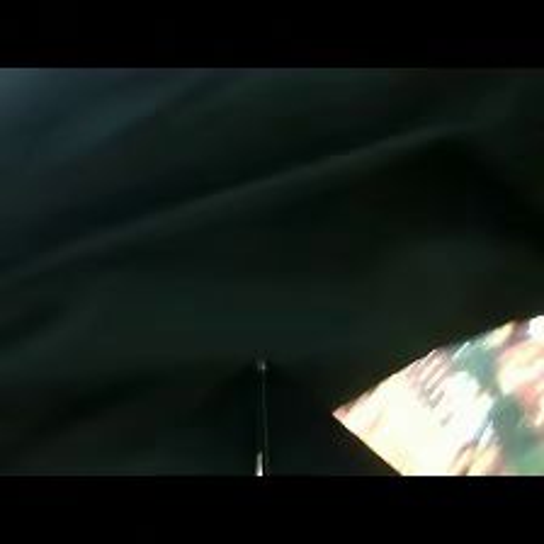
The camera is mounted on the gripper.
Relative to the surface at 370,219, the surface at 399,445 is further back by 1.7 in.
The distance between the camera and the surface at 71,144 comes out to 11.1 in.
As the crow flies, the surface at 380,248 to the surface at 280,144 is 2.8 in.
